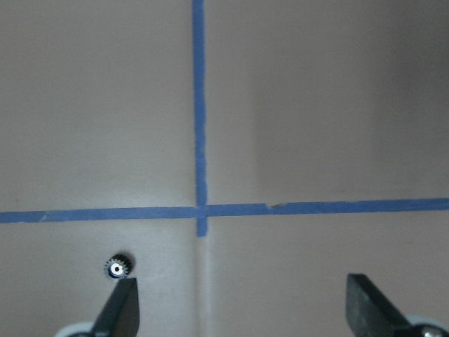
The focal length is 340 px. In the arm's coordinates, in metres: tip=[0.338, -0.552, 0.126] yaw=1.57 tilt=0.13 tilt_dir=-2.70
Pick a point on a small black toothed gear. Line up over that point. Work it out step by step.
Small black toothed gear: pixel (119, 266)
Going straight down, the gripper lands at: (238, 230)
Offset right in the image ≈ -0.105 m
Offset up in the image ≈ -0.029 m
Image right, in the arm's axes = (cos(yaw), sin(yaw)) = (cos(1.57), sin(1.57)) = (0.001, 1.000)
Image up, in the arm's axes = (-sin(yaw), cos(yaw)) = (-1.000, 0.001)
Move = offset right × image right + offset up × image up = -0.105 × (0.001, 1.000) + (-0.029) × (-1.000, 0.001) = (0.029, -0.105) m
Target = tip + move = (0.338, -0.552) + (0.029, -0.105) = (0.367, -0.657) m
Length of the move = √(0.029² + (-0.105)²) = 0.109 m
Lined up already (within 0.02 m)? 0.109 ≥ 0.02, so no
